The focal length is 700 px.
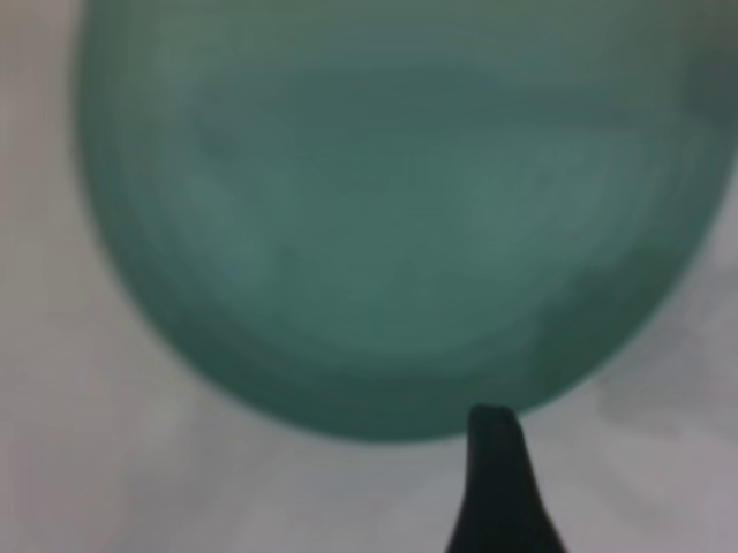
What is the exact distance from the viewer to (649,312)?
8.06 inches

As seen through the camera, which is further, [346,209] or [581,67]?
[346,209]

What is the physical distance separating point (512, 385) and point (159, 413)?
14.8 centimetres

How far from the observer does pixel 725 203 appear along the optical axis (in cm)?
19.5

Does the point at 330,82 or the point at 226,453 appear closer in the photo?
the point at 330,82

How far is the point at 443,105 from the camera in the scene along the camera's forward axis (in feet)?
0.721

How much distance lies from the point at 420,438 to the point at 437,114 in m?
0.104

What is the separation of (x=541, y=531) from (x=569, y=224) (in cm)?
13.8

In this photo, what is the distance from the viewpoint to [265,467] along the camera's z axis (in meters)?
0.274

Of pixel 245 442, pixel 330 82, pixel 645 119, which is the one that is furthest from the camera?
pixel 245 442

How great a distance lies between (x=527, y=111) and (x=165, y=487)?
0.207 m

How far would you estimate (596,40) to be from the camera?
200 millimetres

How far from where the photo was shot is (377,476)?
0.256 meters

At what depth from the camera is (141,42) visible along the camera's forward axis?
24.7 centimetres

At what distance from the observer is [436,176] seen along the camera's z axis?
22.4cm

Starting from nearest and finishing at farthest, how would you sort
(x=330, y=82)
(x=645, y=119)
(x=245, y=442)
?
(x=645, y=119), (x=330, y=82), (x=245, y=442)

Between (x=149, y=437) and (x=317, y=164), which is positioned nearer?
(x=317, y=164)

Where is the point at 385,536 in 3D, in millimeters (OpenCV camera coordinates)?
(8, 93, 259)

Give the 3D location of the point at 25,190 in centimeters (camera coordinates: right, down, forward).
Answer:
(-14.0, -3.8, 29.4)

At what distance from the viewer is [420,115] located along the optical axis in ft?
0.732

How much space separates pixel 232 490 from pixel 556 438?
0.427ft

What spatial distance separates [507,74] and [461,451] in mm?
125

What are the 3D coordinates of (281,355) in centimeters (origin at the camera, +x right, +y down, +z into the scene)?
(-2.9, 2.6, 24.8)
